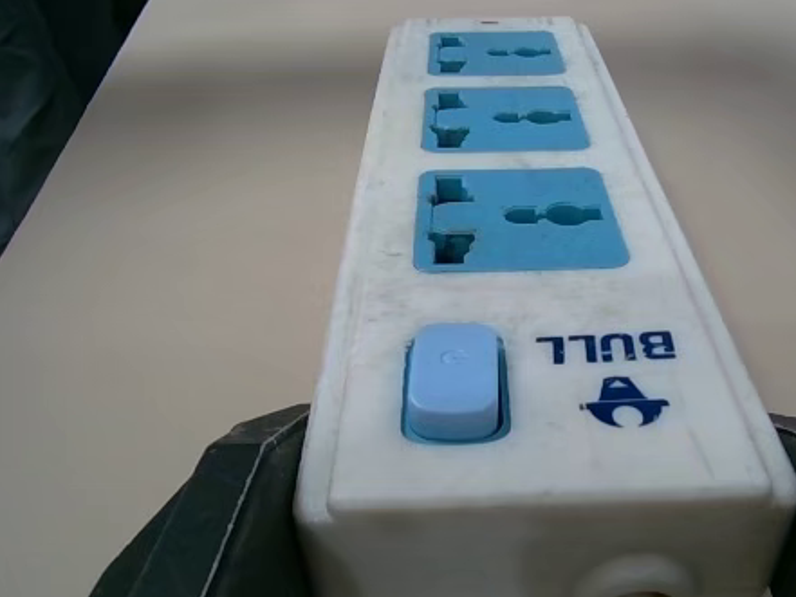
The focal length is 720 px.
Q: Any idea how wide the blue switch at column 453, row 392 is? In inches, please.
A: 0.4 in
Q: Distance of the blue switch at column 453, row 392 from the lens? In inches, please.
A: 3.0 in
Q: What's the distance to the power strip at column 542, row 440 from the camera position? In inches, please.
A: 3.1 in
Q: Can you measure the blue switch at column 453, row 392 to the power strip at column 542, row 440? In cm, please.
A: 1.1 cm
